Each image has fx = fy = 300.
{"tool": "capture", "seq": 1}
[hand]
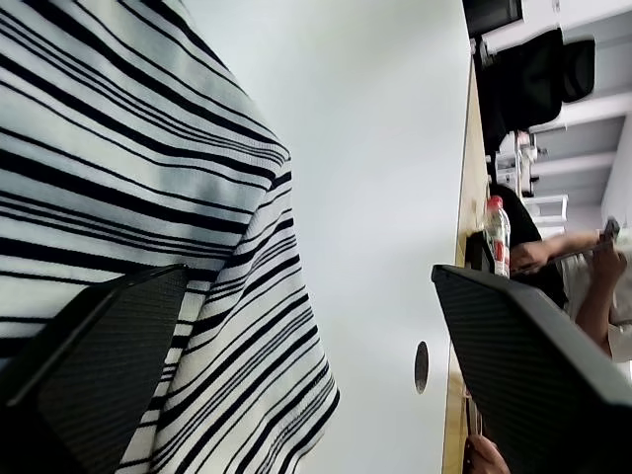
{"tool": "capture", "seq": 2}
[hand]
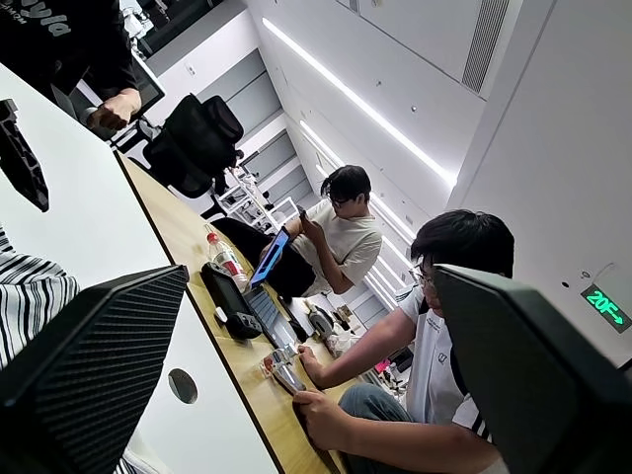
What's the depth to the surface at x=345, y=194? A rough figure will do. 1433 millimeters
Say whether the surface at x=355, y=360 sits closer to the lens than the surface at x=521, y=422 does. no
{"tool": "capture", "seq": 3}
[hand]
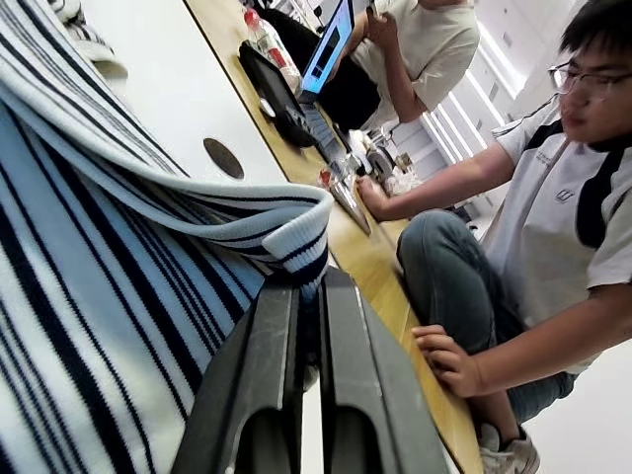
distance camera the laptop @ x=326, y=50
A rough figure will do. 711 millimeters
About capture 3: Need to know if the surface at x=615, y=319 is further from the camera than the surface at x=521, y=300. no
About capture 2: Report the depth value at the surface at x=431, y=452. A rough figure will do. 587 millimeters
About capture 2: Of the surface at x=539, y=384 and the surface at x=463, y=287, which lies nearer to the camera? the surface at x=539, y=384
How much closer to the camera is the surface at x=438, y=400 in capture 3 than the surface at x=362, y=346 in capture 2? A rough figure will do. 483 millimeters
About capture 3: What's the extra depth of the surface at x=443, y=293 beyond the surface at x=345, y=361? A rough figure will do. 553 millimeters
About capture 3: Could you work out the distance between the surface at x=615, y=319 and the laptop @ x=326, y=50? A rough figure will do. 774 millimeters
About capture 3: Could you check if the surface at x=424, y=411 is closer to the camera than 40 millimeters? no
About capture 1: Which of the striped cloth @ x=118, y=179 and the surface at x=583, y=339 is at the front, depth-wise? the surface at x=583, y=339
